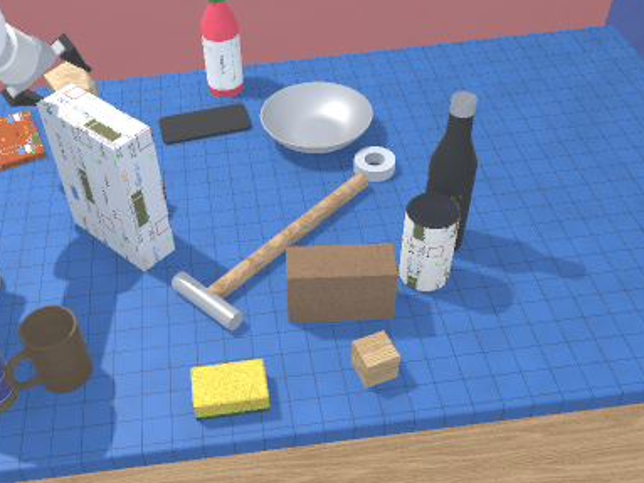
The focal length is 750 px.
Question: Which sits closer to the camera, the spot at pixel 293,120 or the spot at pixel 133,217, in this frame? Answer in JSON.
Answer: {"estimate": "spot at pixel 133,217"}

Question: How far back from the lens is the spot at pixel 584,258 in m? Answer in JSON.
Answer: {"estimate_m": 1.053}

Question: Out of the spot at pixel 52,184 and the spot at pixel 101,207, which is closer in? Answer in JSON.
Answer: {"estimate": "spot at pixel 101,207"}

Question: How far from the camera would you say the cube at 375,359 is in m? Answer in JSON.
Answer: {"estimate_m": 0.876}

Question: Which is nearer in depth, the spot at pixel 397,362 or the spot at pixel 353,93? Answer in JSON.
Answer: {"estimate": "spot at pixel 397,362"}

